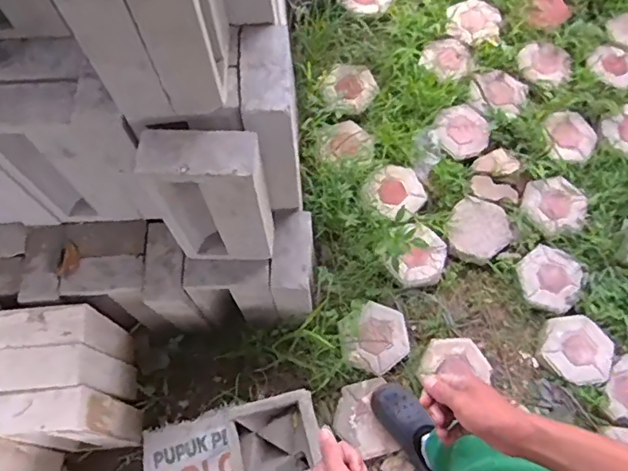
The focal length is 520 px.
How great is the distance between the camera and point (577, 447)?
489 millimetres

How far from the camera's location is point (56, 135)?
3.206ft

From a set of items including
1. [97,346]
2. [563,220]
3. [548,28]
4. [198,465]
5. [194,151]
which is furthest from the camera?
[548,28]

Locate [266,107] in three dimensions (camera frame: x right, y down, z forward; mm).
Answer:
(-83, -226, 916)

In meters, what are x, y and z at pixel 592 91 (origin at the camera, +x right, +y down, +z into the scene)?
(0.951, -0.492, 1.743)

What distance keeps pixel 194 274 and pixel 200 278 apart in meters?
0.017

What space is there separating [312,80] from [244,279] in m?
0.774

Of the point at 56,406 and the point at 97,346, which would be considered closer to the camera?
the point at 56,406

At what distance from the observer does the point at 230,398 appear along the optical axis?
1.463 meters

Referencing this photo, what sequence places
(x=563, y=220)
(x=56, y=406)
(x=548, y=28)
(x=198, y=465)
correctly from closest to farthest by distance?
(x=56, y=406), (x=198, y=465), (x=563, y=220), (x=548, y=28)

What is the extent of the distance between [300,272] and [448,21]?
1218mm

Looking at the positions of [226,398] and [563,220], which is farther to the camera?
[563,220]

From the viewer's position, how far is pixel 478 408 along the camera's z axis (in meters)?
0.565

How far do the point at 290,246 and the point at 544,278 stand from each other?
32.47 inches

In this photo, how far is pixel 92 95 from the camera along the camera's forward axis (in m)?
0.927

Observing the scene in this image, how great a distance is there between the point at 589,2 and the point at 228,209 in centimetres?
170.1

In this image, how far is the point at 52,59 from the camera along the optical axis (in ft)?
3.254

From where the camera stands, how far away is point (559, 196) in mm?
1651

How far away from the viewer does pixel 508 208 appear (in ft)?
5.354

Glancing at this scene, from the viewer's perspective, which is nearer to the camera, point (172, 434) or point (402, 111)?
point (172, 434)

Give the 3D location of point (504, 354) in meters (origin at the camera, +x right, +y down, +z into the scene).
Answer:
(0.565, 0.353, 1.515)

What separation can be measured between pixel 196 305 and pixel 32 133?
22.25 inches

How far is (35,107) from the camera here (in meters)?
0.937
